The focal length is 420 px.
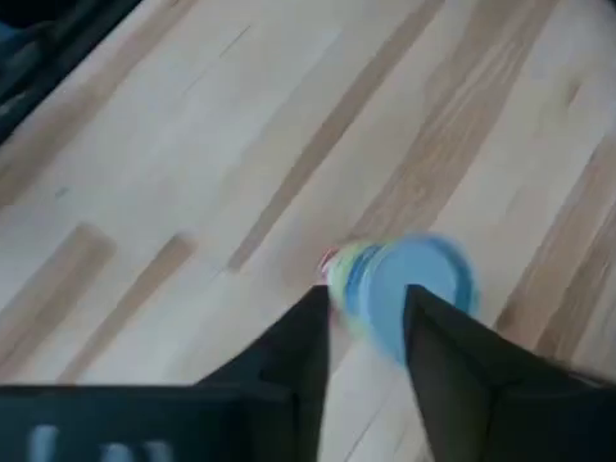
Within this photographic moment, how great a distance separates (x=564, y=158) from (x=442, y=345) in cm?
30.3

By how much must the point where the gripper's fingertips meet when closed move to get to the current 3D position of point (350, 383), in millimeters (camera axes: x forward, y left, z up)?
(155, -12, -77)

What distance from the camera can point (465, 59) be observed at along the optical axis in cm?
28.7

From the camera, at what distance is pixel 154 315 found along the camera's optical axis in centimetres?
23.1

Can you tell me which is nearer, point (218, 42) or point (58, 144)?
point (58, 144)

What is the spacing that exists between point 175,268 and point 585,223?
0.307 meters

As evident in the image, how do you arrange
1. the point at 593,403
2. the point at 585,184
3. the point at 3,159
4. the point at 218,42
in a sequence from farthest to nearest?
the point at 585,184 > the point at 218,42 > the point at 3,159 > the point at 593,403

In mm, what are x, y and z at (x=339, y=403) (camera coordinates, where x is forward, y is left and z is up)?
(262, -20, -109)

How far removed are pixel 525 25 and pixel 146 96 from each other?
0.889 ft

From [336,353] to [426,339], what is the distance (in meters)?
0.185

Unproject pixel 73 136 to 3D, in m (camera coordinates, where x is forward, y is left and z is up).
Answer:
(0.219, 0.120, 0.049)

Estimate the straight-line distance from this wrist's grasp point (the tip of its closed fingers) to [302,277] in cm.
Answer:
14.8

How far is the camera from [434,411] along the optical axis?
3.17 inches

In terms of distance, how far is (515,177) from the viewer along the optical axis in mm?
300

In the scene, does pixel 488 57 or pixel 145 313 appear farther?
pixel 488 57

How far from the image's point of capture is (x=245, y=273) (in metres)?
0.245

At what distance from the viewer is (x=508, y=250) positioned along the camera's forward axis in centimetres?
29.8

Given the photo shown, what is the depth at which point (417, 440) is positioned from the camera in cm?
27.7

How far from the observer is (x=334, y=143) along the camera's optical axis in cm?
26.0

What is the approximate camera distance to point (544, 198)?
0.307 meters

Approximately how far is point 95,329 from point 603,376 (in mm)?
373

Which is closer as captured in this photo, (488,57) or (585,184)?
(488,57)

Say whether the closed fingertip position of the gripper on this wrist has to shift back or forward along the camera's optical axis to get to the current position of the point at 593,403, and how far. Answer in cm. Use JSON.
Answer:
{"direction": "back", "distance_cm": 6.9}

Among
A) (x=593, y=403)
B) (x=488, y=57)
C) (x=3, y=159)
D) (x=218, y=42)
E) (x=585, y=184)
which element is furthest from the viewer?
(x=585, y=184)

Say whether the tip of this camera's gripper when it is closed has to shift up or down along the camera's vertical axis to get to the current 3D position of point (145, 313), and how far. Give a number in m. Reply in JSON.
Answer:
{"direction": "down", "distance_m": 0.025}

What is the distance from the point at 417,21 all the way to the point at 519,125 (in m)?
0.106

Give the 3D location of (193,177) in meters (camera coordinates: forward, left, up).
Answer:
(0.236, 0.064, 0.030)
